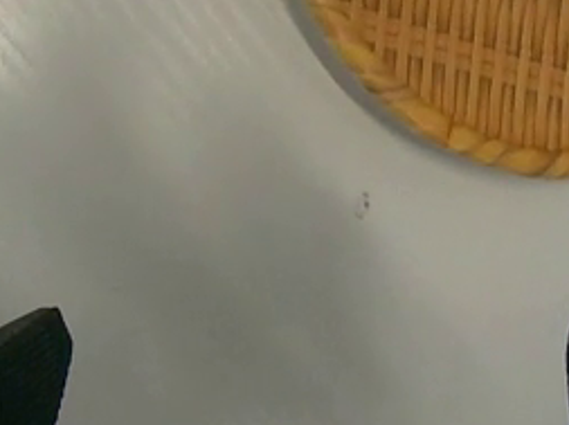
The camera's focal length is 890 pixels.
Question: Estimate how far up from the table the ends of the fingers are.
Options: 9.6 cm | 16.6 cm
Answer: 9.6 cm

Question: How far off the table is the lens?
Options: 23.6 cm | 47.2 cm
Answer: 23.6 cm

